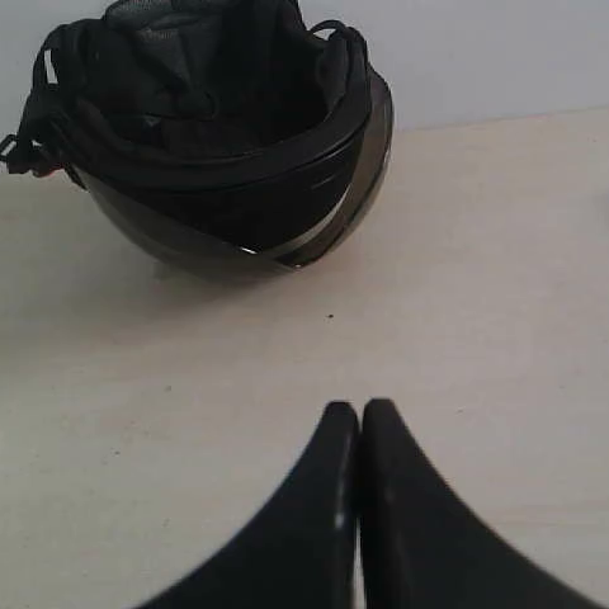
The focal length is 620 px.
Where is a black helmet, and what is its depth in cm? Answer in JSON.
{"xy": [212, 140], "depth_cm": 54.5}
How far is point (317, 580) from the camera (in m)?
0.063
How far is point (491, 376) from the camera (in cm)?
36.9
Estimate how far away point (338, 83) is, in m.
0.435
